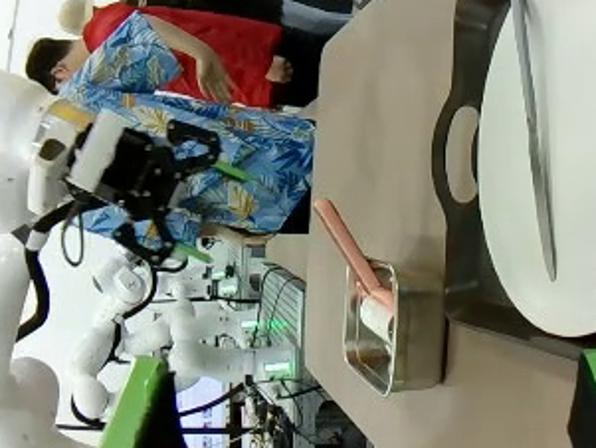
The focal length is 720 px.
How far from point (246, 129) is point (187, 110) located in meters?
0.17

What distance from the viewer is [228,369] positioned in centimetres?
224.9

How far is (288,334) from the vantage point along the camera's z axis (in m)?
2.46

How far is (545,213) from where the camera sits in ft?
1.52

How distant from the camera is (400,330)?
63.7cm

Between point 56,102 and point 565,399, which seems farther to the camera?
point 56,102

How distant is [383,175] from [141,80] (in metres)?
1.11

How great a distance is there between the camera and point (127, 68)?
70.55 inches

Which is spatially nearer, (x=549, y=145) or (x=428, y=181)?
(x=549, y=145)

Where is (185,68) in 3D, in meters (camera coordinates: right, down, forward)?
(-0.317, -0.423, 1.929)

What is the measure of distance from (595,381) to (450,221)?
19.61 inches

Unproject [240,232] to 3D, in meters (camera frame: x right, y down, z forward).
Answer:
(-0.152, 0.024, 1.883)

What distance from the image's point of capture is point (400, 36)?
85.0cm

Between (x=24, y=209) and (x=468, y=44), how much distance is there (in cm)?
50.2

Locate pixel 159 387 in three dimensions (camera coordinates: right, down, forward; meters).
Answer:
(-0.029, 0.033, 0.143)

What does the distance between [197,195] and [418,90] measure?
3.623 feet

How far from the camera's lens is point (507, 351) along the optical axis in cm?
54.2

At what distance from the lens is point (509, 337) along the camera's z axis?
50.0 centimetres

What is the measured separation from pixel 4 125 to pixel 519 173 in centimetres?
52.5

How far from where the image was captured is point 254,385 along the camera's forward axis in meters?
2.30
